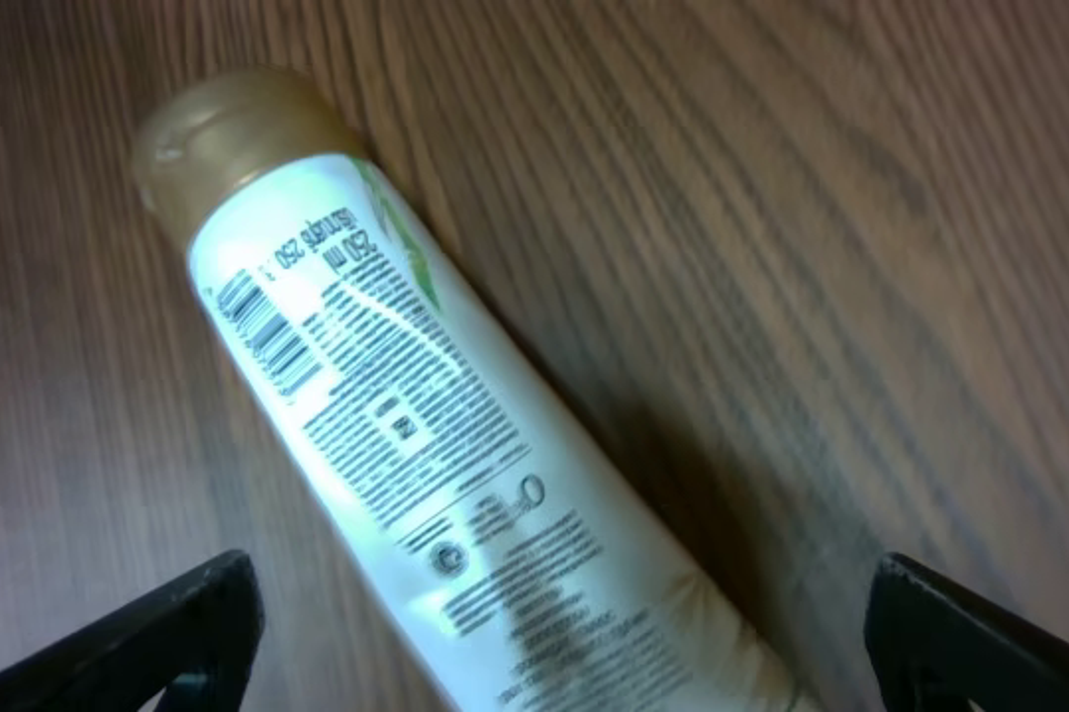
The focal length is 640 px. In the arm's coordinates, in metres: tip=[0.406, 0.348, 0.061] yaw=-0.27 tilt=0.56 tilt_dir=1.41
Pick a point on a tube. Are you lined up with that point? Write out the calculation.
Tube: pixel (559, 612)
Going straight down, the gripper lands at: (570, 551)
Error right in the image ≈ -0.002 m
Error up in the image ≈ -0.012 m
Image right, in the arm's axes = (cos(yaw), sin(yaw)) = (cos(-0.27), sin(-0.27)) = (0.964, -0.267)
Image up, in the arm's axes = (-sin(yaw), cos(yaw)) = (0.267, 0.964)
Move = error right · image right + error up · image up = -0.002 · (0.964, -0.267) + (-0.012) · (0.267, 0.964) = (-0.005, -0.011) m
Target = tip + move = (0.406, 0.348) + (-0.005, -0.011) = (0.401, 0.337) m
Length of the move = √((-0.005)² + (-0.011)²) = 0.012 m
Lined up (within 0.02 m)? 0.012 < 0.02, so yes
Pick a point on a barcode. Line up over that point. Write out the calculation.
Barcode: pixel (278, 347)
Going straight down, the gripper lands at: (570, 551)
Error right in the image ≈ -0.060 m
Error up in the image ≈ 0.040 m
Image right, in the arm's axes = (cos(yaw), sin(yaw)) = (cos(-0.27), sin(-0.27)) = (0.964, -0.267)
Image up, in the arm's axes = (-sin(yaw), cos(yaw)) = (0.267, 0.964)
Move = error right · image right + error up · image up = -0.060 · (0.964, -0.267) + 0.040 · (0.267, 0.964) = (-0.047, 0.055) m
Target = tip + move = (0.406, 0.348) + (-0.047, 0.055) = (0.359, 0.403) m
Length of the move = √((-0.047)² + 0.055²) = 0.072 m
Lined up already (within 0.02 m)? 0.072 ≥ 0.02, so no
